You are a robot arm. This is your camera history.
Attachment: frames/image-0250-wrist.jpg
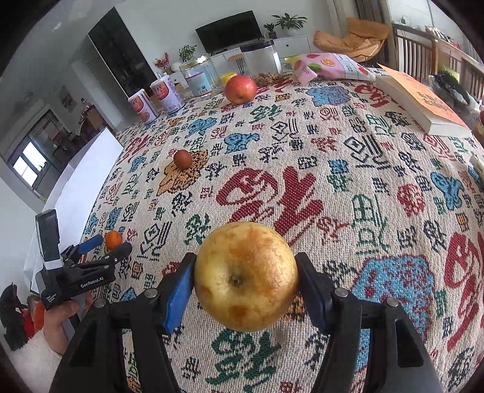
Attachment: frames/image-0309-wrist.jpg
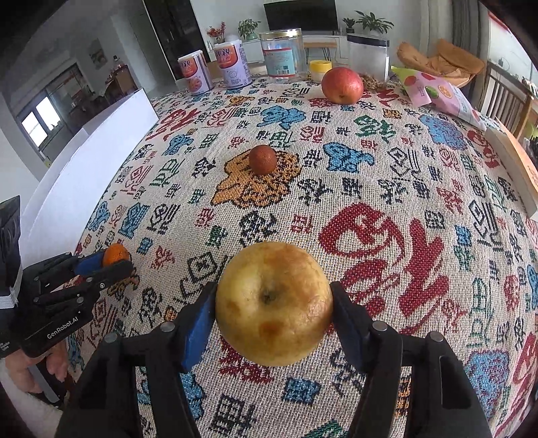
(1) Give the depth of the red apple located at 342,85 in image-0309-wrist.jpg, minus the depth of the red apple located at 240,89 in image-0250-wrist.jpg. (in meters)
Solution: -0.078
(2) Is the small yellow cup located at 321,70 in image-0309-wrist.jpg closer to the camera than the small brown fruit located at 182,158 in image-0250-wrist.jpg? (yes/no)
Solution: no
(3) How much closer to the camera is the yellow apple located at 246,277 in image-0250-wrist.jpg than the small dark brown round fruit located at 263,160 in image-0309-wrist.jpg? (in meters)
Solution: 0.110
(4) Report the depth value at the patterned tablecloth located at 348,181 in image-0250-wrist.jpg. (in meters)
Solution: 0.178
